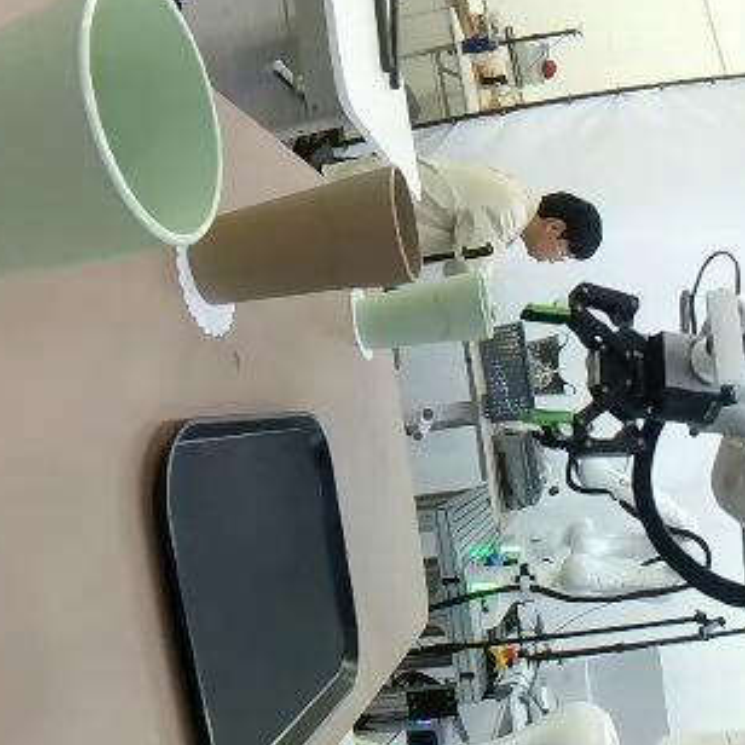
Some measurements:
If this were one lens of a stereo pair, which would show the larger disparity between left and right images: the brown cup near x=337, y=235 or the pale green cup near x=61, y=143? the pale green cup
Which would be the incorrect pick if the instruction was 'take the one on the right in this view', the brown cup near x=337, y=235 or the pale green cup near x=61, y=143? the pale green cup
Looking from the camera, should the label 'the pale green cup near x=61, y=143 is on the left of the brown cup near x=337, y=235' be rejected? no
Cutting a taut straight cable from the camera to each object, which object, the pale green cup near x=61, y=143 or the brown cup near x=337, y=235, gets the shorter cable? the pale green cup
